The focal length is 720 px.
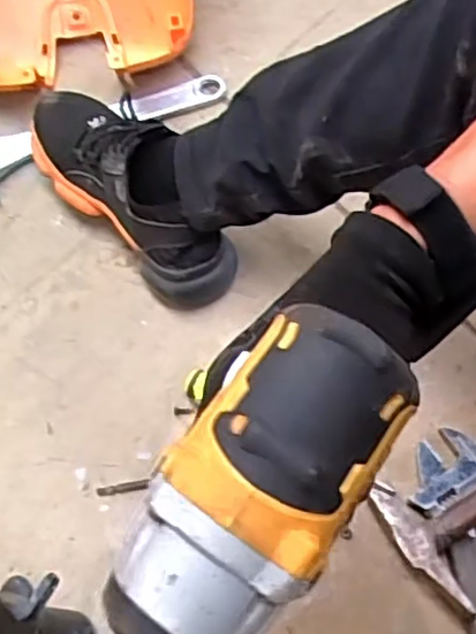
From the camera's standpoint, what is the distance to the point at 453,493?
60.3 centimetres

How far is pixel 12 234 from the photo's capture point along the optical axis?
0.77 meters

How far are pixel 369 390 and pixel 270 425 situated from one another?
33mm

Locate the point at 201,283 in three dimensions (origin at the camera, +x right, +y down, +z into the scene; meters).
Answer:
(-0.034, -0.032, 0.688)

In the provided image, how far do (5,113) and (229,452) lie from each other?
0.73m

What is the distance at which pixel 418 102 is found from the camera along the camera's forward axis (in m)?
0.46

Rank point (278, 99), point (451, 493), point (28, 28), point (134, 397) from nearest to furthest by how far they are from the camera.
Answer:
1. point (278, 99)
2. point (451, 493)
3. point (134, 397)
4. point (28, 28)

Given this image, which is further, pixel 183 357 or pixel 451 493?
pixel 183 357

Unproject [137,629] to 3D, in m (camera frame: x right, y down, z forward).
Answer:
(-0.030, 0.094, 0.225)

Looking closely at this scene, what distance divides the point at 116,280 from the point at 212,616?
54.2 cm

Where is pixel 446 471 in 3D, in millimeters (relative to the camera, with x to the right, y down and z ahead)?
(180, 133, 614)

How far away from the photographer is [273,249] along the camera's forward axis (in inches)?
29.06

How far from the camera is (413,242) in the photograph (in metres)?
0.30

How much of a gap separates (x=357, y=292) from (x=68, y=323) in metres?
0.47

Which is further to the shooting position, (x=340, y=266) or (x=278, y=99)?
(x=278, y=99)

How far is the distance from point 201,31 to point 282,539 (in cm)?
78.3

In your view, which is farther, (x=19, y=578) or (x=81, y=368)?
(x=81, y=368)

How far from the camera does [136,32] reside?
889 mm

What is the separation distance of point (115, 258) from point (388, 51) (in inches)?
14.88

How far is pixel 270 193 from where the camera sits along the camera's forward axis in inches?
22.83

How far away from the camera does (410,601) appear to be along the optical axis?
584 millimetres

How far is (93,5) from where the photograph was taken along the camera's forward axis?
0.89 meters

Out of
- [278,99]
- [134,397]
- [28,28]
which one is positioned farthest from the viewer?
[28,28]
